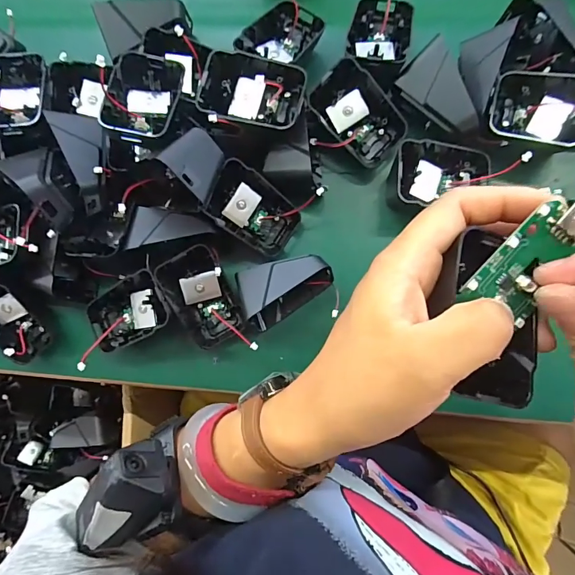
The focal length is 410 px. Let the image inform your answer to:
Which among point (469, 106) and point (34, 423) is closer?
point (469, 106)

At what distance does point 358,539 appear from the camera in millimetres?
175

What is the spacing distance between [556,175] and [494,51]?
0.100m

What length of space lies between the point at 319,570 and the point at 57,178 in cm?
27.3

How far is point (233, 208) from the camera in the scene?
29.8 cm

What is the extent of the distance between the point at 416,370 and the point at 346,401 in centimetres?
3.1

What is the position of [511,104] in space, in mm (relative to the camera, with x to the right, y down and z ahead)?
(156, -127, 293)

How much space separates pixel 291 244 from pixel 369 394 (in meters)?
0.190

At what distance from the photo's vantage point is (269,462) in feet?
0.603

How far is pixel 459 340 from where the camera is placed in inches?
5.49

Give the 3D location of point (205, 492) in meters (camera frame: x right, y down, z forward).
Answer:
(-0.044, 0.110, 0.213)

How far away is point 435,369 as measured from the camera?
0.452 feet

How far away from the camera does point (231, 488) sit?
7.97 inches

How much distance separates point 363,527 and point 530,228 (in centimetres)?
14.8

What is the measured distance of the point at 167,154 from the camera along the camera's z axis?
9.51 inches

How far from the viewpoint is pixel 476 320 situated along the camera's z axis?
5.61 inches

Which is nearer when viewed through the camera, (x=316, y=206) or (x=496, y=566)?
(x=496, y=566)

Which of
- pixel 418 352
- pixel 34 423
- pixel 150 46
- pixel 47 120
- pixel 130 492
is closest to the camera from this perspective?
pixel 418 352

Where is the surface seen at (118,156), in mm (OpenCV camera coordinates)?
(-122, -94, 294)

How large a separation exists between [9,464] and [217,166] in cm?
44.6

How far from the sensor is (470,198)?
16.8cm

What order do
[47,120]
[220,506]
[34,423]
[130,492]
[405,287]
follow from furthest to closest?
[34,423], [47,120], [220,506], [130,492], [405,287]

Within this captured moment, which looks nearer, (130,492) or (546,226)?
(546,226)
